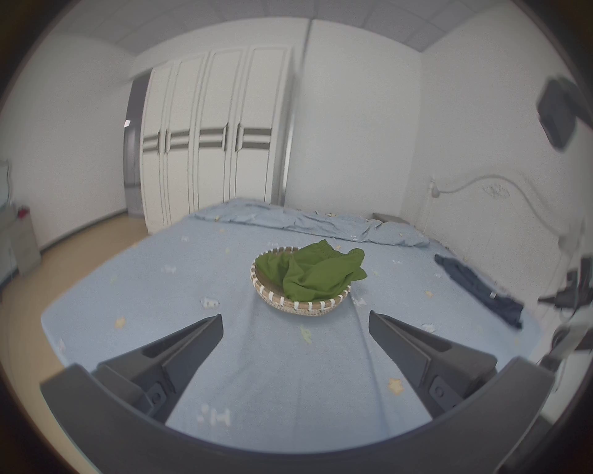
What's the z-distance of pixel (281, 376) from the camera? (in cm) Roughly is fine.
23
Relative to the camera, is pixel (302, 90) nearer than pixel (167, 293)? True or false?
False.
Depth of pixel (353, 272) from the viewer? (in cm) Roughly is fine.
41
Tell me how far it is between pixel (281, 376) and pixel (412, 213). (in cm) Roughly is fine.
204
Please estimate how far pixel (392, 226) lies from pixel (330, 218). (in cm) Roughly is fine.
48
